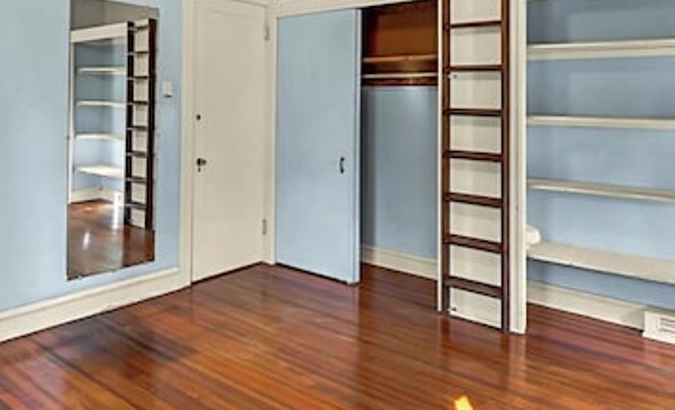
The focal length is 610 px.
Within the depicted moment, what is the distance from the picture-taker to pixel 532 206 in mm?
4462

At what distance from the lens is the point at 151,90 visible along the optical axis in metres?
4.15

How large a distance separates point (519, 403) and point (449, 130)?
5.75ft

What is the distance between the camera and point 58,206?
368 cm

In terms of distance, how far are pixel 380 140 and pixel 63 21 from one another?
2.65 meters

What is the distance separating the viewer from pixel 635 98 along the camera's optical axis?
3.98 m

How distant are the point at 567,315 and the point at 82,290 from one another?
10.4ft

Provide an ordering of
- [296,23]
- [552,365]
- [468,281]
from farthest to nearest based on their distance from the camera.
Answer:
[296,23] > [468,281] > [552,365]

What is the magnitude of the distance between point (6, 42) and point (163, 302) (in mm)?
1974

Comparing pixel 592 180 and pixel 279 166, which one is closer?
pixel 592 180

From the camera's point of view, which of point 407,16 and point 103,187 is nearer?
point 103,187

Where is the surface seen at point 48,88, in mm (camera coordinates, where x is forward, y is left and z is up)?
(3538, 1747, 701)

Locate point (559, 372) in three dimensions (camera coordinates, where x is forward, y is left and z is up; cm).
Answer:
(340, -114, -86)

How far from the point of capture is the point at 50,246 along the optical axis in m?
3.68

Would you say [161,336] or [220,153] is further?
[220,153]

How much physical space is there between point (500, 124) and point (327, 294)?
5.62 ft

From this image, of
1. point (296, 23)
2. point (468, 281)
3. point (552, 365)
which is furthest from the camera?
point (296, 23)

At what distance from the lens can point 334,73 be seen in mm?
4641

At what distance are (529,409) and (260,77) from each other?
324 centimetres

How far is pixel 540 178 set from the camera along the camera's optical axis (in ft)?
14.6

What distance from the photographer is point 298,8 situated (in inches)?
189

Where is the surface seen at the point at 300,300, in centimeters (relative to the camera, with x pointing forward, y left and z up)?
(438, 27, -66)

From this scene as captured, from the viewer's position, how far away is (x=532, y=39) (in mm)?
4323
